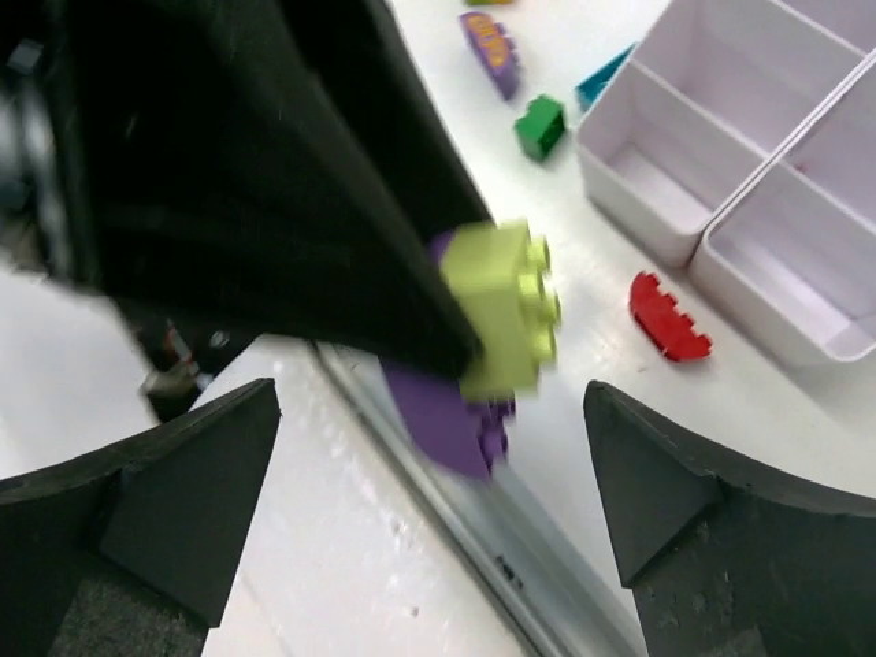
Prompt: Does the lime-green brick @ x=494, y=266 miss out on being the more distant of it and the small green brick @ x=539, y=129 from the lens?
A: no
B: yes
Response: B

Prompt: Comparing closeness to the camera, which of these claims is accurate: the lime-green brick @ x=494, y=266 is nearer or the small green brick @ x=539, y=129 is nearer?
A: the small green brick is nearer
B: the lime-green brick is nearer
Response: B

